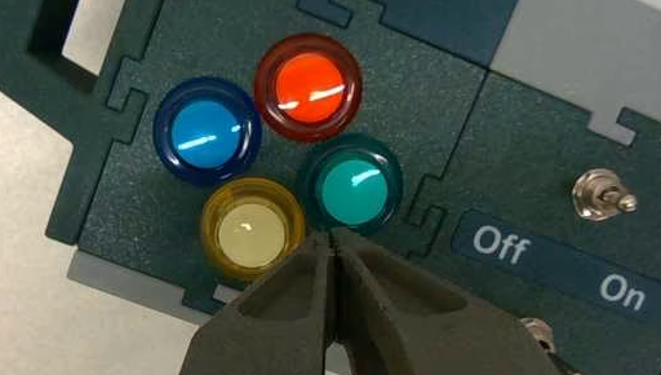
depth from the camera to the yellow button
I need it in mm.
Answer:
169 mm
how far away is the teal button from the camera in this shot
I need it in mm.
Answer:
169 mm
